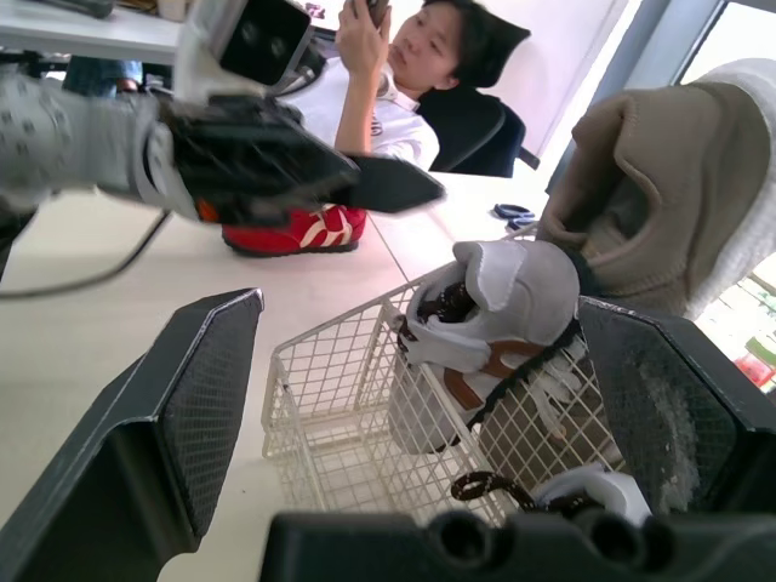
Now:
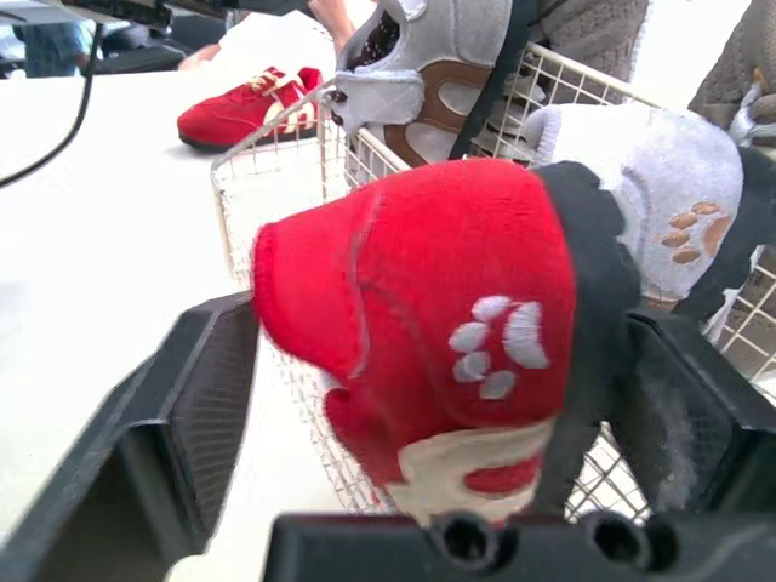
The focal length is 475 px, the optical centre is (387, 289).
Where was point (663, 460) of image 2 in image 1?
on the gripper
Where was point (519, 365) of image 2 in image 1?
out of view
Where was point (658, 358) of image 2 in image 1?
on the gripper
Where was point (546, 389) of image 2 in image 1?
out of view
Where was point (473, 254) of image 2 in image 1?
out of view
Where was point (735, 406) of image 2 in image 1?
on the gripper
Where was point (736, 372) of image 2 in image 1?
on the gripper
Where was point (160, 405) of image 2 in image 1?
on the gripper
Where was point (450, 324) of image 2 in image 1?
out of view
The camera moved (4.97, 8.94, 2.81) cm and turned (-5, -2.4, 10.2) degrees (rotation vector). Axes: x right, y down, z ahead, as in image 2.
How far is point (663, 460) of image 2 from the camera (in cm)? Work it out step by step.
In image 1: it moves with the camera, so can't triangulate
Estimated depth ≈ 7.6 cm
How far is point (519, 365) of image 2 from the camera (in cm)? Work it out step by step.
In image 1: out of view, so can't triangulate
Estimated depth ≈ 7.5 cm
